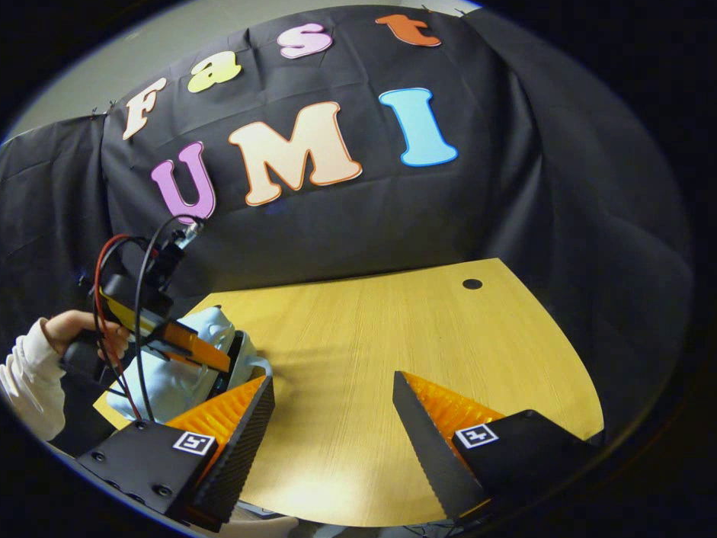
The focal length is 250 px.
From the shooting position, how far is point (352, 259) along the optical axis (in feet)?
2.510

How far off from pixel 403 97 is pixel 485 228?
52.5cm

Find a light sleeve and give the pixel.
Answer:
[28,375]

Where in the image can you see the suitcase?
(185, 368)

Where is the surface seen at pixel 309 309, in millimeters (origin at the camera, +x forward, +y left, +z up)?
(664, 134, -128)

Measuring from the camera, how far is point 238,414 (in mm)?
89

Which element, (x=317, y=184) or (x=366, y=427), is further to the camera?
(x=317, y=184)

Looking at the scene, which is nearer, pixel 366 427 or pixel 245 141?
pixel 366 427

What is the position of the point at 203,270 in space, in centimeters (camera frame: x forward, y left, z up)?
(81.8, 59.4, -0.1)

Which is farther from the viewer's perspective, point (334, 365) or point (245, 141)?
point (245, 141)

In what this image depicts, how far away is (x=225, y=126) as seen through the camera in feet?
1.948

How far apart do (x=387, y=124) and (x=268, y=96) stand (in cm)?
39.8

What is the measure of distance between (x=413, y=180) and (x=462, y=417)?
0.681 m

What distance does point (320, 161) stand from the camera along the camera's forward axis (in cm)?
64.4

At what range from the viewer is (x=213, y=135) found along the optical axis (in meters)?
0.602

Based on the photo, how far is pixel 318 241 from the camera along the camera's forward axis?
0.744 meters

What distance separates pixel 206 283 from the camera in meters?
0.849

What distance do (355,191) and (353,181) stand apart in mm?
33

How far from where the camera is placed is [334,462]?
0.807ft
